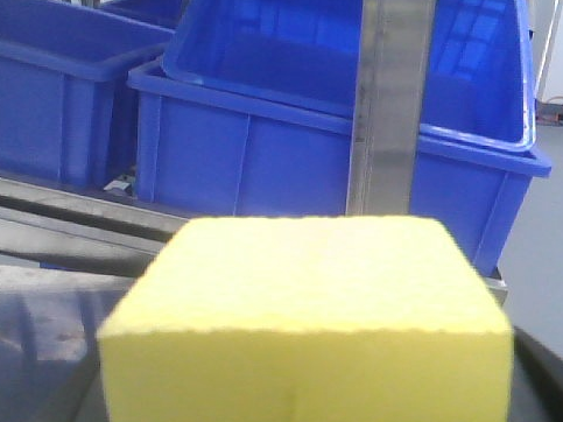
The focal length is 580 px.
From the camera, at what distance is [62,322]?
552 millimetres

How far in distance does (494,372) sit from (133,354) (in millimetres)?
46

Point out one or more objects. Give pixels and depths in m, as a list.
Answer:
- yellow foam block (309,333): 0.071 m
- steel post (395,77): 0.522 m

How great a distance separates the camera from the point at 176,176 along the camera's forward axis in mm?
683

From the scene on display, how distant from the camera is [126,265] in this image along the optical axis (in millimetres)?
656

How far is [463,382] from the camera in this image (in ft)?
0.242

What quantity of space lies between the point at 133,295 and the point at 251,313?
0.019 m

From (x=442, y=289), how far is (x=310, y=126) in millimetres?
544

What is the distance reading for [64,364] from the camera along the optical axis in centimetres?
49.8

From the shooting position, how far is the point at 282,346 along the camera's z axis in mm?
72

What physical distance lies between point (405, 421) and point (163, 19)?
3.755 feet

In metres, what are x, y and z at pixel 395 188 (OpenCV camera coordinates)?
(0.112, -0.023, 0.566)

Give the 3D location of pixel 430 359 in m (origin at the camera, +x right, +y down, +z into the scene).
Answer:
(0.019, 0.019, 0.072)

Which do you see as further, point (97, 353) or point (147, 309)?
point (97, 353)

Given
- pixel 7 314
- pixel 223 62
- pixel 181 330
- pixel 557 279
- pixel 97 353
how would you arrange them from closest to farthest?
1. pixel 181 330
2. pixel 97 353
3. pixel 7 314
4. pixel 223 62
5. pixel 557 279

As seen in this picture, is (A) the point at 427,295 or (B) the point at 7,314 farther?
(B) the point at 7,314

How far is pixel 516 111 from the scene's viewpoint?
650mm

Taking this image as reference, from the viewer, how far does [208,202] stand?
0.689 meters
